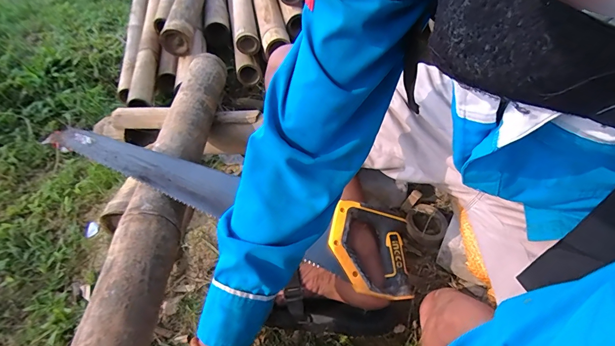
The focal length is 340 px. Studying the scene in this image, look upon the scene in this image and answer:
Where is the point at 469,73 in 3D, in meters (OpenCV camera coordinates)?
(0.092, -0.057, 0.194)

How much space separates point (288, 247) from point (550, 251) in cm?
24.7

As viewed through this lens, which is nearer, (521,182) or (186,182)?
(521,182)

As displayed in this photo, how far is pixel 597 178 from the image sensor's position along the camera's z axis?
300 millimetres

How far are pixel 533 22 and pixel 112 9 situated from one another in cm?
181.3

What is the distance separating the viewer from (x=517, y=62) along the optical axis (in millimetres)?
172

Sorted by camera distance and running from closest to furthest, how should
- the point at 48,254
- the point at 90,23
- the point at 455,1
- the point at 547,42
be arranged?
the point at 547,42 → the point at 455,1 → the point at 48,254 → the point at 90,23

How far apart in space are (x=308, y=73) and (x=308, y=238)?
0.589 ft

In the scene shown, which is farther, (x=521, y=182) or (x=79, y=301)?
(x=79, y=301)

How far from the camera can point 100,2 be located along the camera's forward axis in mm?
1635

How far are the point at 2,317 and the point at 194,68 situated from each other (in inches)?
23.88

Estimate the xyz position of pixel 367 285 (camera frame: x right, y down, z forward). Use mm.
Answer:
(92, 171, 519)

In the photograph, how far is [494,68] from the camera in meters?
0.182

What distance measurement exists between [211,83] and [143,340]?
1.624 ft

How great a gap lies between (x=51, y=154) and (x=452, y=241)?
1.098 meters

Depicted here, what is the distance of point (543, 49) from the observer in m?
0.160

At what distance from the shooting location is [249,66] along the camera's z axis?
974 millimetres

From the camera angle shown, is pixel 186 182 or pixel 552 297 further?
pixel 186 182

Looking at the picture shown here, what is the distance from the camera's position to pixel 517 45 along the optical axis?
0.166m

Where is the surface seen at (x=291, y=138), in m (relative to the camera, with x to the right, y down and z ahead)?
(-0.016, -0.036, 0.354)

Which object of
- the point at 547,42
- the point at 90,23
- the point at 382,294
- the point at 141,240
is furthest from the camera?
the point at 90,23

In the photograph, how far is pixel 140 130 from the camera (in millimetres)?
767

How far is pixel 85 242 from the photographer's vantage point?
739 mm
